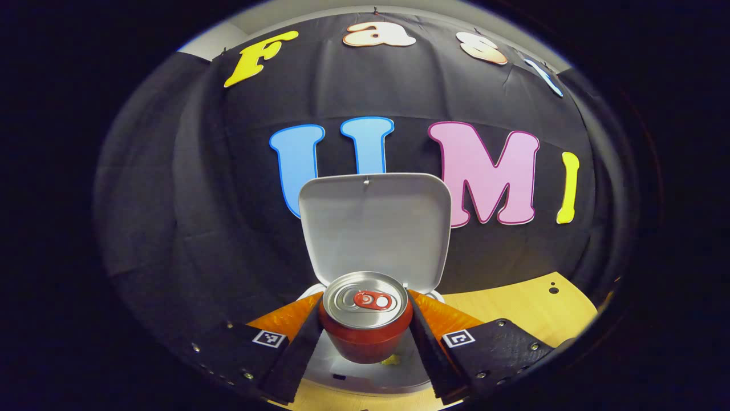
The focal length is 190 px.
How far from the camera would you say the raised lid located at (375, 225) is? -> It's roughly 22.9 centimeters from the lens.
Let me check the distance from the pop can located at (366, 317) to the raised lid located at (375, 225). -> About 14.1 centimeters apart.
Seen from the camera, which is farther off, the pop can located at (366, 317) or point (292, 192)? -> The more distant is point (292, 192).
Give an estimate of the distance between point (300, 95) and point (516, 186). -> Looks like 68.8 centimeters.
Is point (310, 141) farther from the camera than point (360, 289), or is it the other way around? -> That would be point (310, 141).
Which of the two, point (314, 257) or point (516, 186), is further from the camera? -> It's point (516, 186).
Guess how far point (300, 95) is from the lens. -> 40.2 centimeters, roughly.
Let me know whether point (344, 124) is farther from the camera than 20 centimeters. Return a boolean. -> true
